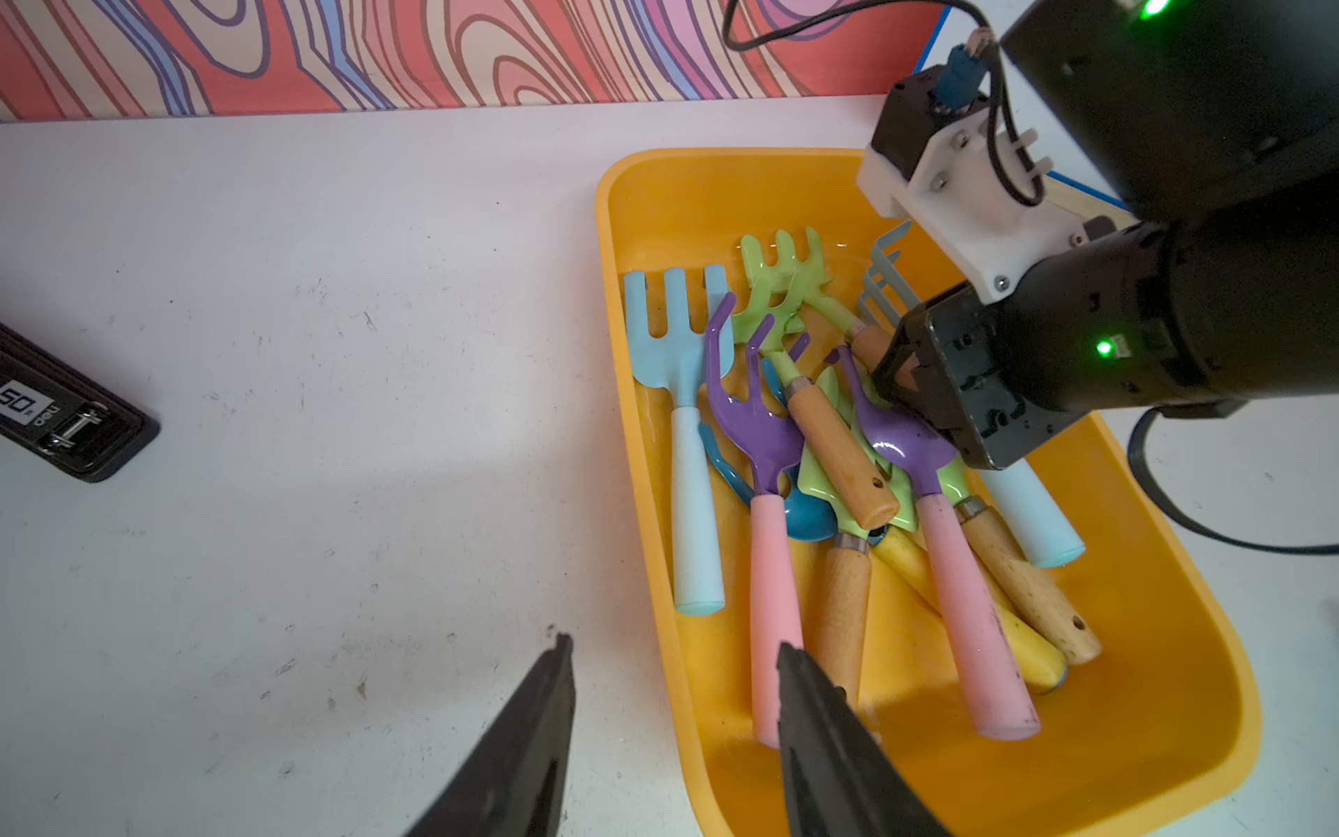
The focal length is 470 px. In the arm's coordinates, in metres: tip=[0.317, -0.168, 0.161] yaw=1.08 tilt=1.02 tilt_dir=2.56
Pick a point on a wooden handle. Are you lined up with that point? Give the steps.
Wooden handle: at (1043, 605)
Going straight down, the gripper lands at: (628, 700)
Gap right in the picture ≈ 0.215 m
Gap up in the picture ≈ 0.038 m
Picture right, in the arm's axes = (cos(yaw), sin(yaw)) = (cos(1.08), sin(1.08)) = (0.471, 0.882)
Picture up, in the arm's axes = (-sin(yaw), cos(yaw)) = (-0.882, 0.471)
Move = gap right × picture right + gap up × picture up = 0.215 × (0.471, 0.882) + 0.038 × (-0.882, 0.471) = (0.068, 0.208) m
New position = tip + move = (0.317, -0.168) + (0.068, 0.208) = (0.385, 0.040) m
Length of the move = √(0.068² + 0.208²) = 0.219 m
Lined up (within 0.02 m)? 0.219 ≥ 0.02, so no
